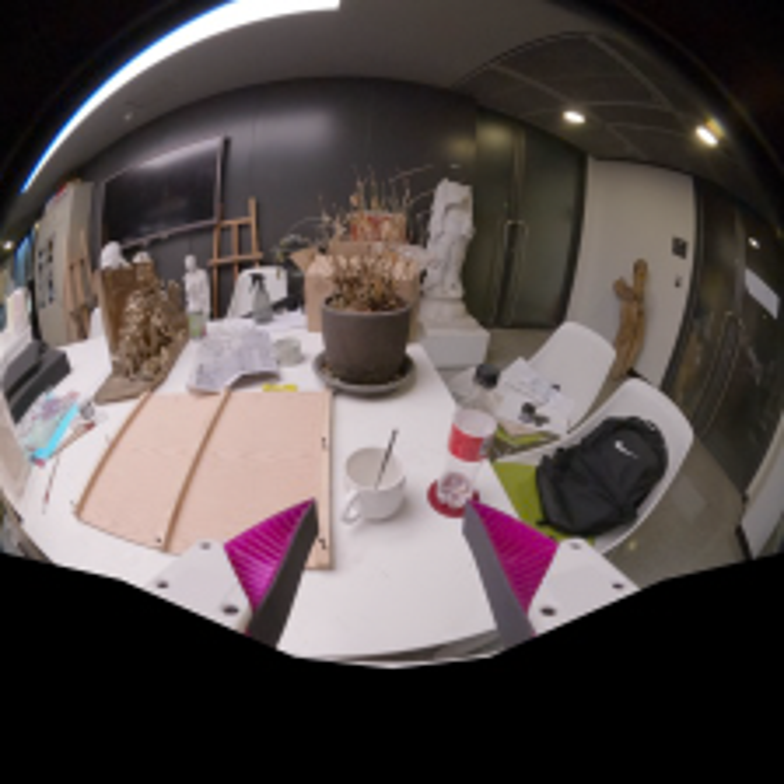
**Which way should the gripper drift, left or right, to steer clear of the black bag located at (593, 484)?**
Left.

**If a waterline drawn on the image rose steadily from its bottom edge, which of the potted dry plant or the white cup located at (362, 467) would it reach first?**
The white cup.

